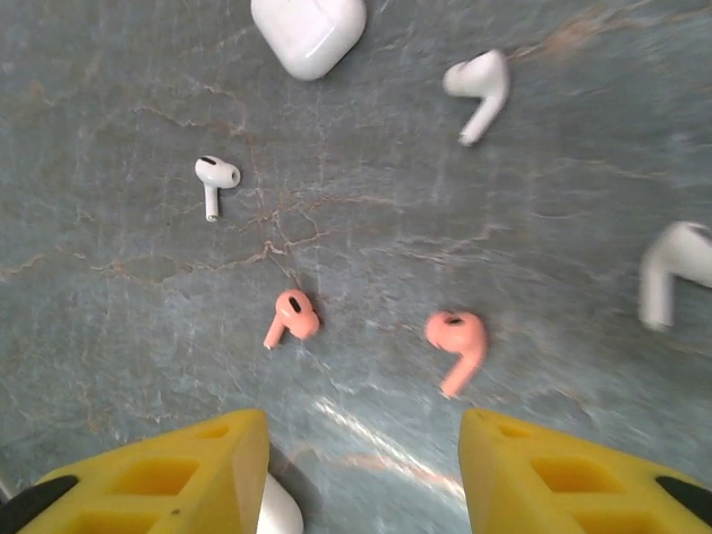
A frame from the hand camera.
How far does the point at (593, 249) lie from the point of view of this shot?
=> Depth: 5.7 inches.
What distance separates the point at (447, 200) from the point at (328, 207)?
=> My estimate is 2.2 inches.
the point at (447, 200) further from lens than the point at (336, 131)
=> No
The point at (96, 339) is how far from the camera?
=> Estimated at 11.2 inches.
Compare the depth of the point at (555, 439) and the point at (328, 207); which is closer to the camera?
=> The nearer one is the point at (555, 439).
